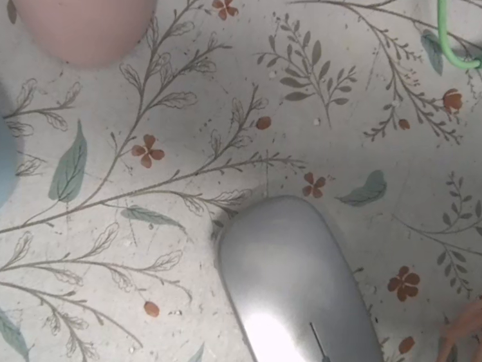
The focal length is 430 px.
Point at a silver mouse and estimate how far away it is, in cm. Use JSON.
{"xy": [305, 321], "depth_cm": 19.1}
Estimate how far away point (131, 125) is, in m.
0.203
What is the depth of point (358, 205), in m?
0.220
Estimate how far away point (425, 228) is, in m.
0.225
